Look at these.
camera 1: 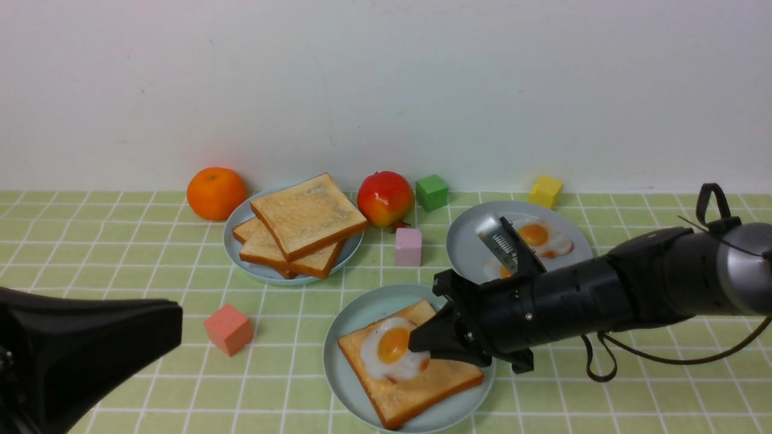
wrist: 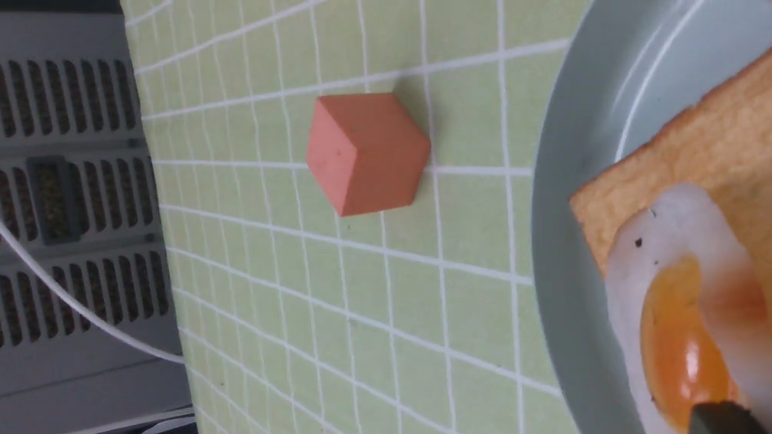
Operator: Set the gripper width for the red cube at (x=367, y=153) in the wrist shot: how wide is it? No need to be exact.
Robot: Around 5cm
